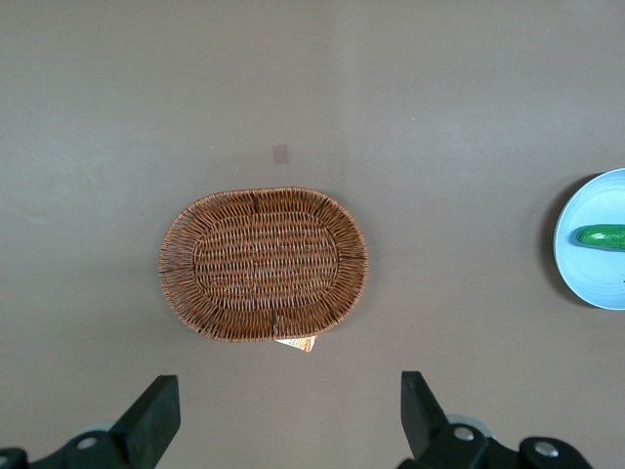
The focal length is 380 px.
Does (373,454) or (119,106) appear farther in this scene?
(373,454)

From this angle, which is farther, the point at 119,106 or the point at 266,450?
the point at 266,450

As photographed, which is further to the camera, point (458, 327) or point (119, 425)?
point (458, 327)

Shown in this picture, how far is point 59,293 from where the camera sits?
576mm

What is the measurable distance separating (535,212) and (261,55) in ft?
1.574

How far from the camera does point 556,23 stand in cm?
55.2

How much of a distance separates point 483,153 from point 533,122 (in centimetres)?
8.8

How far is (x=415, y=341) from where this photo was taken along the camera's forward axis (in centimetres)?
60.6

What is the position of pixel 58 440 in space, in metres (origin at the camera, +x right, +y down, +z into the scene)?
(-0.434, 0.338, 0.636)

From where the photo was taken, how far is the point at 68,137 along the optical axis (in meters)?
0.550

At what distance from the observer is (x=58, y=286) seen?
575mm

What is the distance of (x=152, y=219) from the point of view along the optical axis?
0.570m

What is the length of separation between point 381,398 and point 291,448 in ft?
0.563

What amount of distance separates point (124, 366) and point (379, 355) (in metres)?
0.405

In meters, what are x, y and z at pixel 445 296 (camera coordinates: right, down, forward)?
(0.207, 0.090, 0.598)

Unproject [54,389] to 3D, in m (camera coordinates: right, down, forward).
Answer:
(-0.413, 0.237, 0.595)

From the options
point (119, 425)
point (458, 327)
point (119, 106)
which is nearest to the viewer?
point (119, 425)

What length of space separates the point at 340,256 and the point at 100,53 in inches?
17.85

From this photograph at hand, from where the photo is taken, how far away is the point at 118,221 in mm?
568

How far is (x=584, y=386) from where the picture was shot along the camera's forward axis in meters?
0.624

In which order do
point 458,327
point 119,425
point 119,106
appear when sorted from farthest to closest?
point 458,327
point 119,106
point 119,425

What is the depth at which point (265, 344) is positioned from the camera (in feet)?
1.960

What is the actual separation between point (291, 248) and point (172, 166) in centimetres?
21.5
